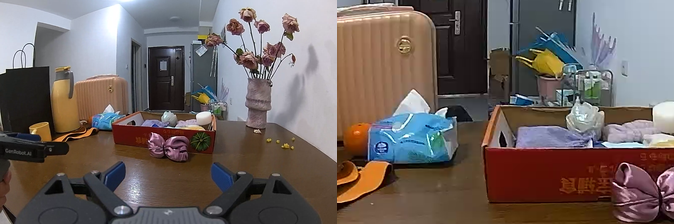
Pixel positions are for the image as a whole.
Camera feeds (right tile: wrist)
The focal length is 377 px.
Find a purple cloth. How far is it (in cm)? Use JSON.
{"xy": [551, 136], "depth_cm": 57.2}
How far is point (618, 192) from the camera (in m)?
0.398
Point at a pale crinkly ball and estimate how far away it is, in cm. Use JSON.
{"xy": [585, 119], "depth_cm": 58.0}
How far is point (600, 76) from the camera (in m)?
2.272
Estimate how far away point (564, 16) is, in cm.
307.5
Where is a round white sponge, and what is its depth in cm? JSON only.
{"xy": [670, 117], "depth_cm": 58.1}
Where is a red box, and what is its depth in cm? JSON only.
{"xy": [540, 176], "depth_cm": 42.7}
